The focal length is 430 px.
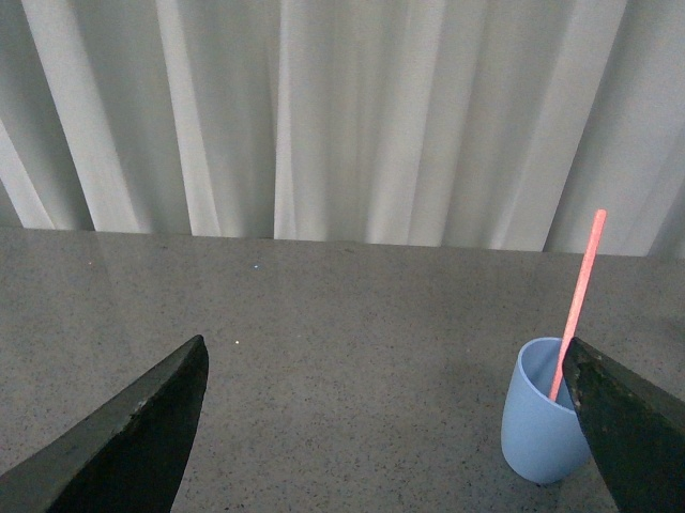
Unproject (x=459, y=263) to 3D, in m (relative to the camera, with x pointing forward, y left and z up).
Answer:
(0.640, -0.176, -0.002)

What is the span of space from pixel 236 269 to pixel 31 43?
392 mm

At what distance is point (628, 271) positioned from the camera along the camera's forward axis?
2.086 ft

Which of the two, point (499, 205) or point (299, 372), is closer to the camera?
point (299, 372)

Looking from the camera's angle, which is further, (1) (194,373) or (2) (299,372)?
(2) (299,372)

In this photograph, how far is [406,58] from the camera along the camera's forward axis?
1.709 feet

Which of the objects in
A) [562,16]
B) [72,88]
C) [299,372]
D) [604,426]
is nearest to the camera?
[604,426]

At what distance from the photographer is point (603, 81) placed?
1.788 ft

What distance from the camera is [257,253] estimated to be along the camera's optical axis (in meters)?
0.64

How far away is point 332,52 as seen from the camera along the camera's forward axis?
20.81 inches

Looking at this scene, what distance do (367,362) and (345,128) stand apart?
0.33 metres

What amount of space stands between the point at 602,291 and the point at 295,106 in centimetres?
48.7

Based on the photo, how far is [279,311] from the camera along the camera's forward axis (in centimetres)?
52.7

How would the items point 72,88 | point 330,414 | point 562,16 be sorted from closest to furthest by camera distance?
point 330,414, point 562,16, point 72,88

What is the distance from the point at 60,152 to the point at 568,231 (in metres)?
0.79

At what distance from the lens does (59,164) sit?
0.64 meters

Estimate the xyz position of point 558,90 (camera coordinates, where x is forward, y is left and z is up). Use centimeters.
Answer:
(53.2, -27.2, 21.6)

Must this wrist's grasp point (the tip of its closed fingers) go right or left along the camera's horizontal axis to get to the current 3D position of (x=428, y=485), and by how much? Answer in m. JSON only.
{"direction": "right", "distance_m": 0.061}

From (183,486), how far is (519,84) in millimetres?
587

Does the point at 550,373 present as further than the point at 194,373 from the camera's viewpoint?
Yes

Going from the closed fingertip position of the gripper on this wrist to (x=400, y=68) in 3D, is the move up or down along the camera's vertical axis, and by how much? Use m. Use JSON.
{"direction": "up", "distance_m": 0.264}

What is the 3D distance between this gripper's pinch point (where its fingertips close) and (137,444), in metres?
0.05

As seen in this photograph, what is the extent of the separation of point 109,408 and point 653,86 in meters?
0.68

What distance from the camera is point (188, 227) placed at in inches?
27.41

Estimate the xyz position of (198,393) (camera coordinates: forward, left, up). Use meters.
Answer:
(0.094, 0.032, -0.029)

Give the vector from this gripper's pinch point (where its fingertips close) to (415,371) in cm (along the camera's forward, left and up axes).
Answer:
(34.8, -6.9, -9.4)

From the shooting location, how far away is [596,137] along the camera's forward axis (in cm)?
59.1
